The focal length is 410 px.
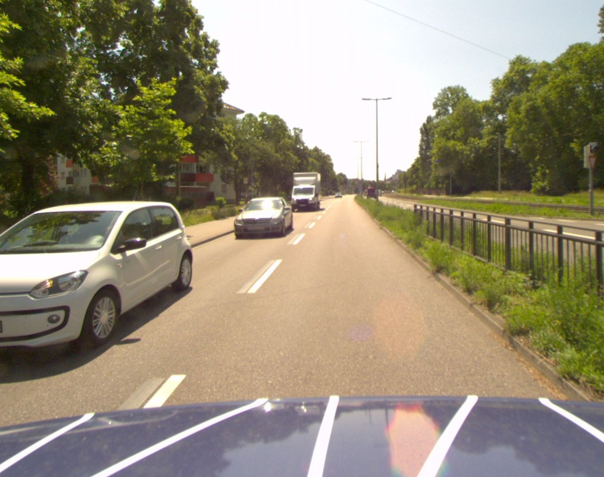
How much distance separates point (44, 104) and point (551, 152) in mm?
56387

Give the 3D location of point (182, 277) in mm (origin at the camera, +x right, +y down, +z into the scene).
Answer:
(-1915, 612, 6903)

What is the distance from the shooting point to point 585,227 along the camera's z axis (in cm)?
1562

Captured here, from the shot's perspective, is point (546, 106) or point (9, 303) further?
point (546, 106)

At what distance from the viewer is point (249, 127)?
49.5 meters

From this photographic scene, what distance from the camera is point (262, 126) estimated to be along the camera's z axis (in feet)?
173

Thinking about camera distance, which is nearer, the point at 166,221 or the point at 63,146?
the point at 166,221

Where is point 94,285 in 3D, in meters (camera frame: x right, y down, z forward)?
(-2.13, 0.47, 4.51)

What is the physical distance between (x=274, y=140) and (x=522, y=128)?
113 feet

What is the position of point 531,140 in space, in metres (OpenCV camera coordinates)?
(31.50, -13.30, 52.59)

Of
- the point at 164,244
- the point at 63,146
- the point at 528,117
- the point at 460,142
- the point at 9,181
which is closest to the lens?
the point at 164,244

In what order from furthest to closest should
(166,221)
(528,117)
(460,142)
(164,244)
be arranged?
(460,142)
(528,117)
(166,221)
(164,244)

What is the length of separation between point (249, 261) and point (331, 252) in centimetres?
213

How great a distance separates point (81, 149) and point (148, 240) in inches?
523

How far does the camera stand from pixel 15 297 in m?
4.12

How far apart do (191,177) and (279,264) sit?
50.8 metres

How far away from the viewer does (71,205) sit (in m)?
18.0

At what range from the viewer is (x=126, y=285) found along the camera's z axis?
5.07 m

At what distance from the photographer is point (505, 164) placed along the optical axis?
228 feet

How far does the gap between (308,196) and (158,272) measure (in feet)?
90.7

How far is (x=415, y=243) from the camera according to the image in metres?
9.49

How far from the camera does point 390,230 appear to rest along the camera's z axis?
14452 mm

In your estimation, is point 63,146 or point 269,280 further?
point 63,146
